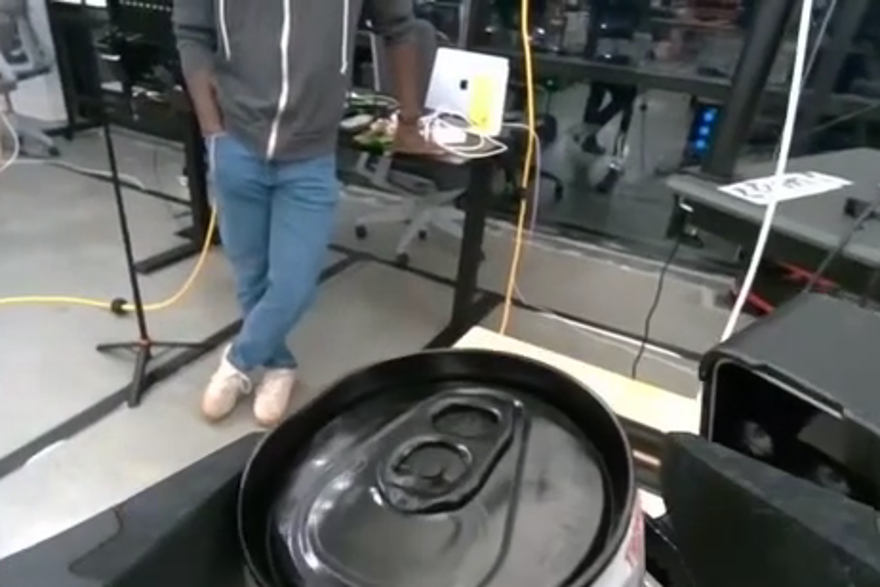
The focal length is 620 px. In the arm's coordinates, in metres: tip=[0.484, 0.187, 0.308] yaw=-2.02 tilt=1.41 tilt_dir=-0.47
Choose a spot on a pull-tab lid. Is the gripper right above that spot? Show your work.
Pull-tab lid: pixel (431, 467)
Spot straight below the gripper: (464, 457)
Error right in the image: about -0.007 m
Error up in the image: about -0.011 m
Image right, in the arm's axes = (cos(yaw), sin(yaw)) = (cos(-2.02), sin(-2.02)) = (-0.434, -0.901)
Image up, in the arm's axes = (-sin(yaw), cos(yaw)) = (0.901, -0.434)
Move = error right * image right + error up * image up = -0.007 * (-0.434, -0.901) + (-0.011) * (0.901, -0.434) = (-0.007, 0.011) m
Goal = tip + move = (0.484, 0.187) + (-0.007, 0.011) = (0.477, 0.198) m
Length of the move = sqrt((-0.007)^2 + 0.011^2) = 0.013 m
Lined up (within 0.02 m)? 0.013 < 0.02, so yes
